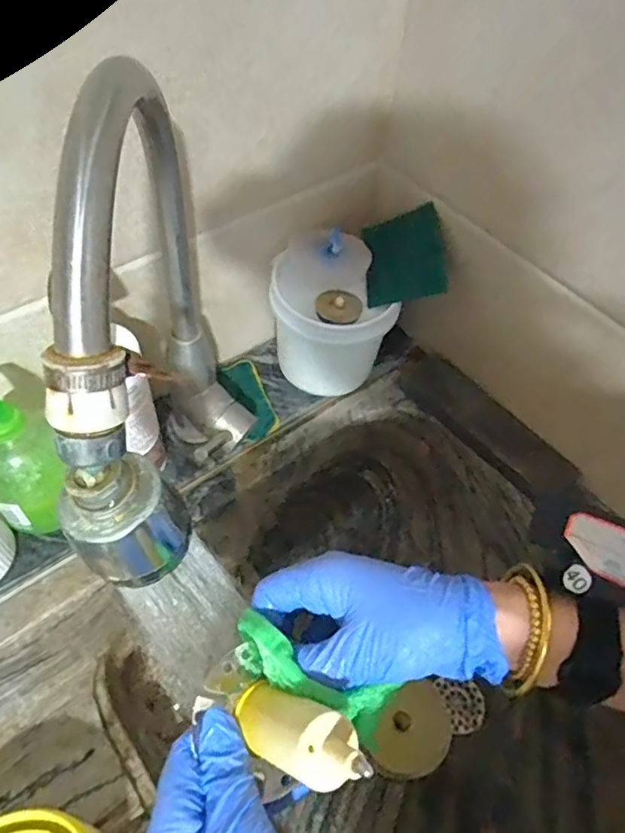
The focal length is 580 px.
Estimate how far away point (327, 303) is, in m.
0.549
